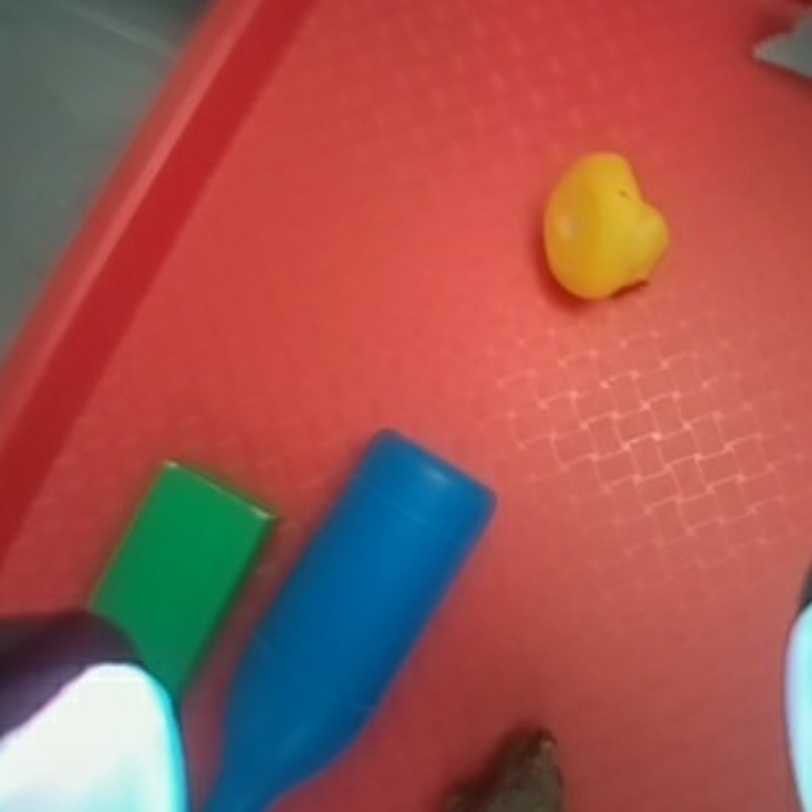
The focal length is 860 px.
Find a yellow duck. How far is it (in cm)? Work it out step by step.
Position in the image: (602, 232)
Opposite edges: (562, 174), (632, 284)
Apparent size = √((632 - 562)² + (284 - 174)²) = 130 px
Real size ≈ 3.0 cm
Depth = focal length × real size / apparent size = 860 × 3.0 / 130 = 19.8 cm
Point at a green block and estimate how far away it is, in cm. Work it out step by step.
Position in the image: (191, 545)
Opposite edges: (119, 546), (229, 606)
Apparent size = √((229 - 119)² + (606 - 546)²) = 125 px
Real size ≈ 2.9 cm
Depth = focal length × real size / apparent size = 860 × 2.9 / 125 = 20.0 cm
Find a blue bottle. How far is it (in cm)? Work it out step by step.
Position in the image: (342, 628)
Opposite edges: (252, 638), (372, 711)
Apparent size = √((372 - 252)² + (711 - 638)²) = 140 px
Real size ≈ 3.0 cm
Depth = focal length × real size / apparent size = 860 × 3.0 / 140 = 18.4 cm
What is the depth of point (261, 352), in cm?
21.4
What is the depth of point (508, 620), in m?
0.205
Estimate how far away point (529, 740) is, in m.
0.193
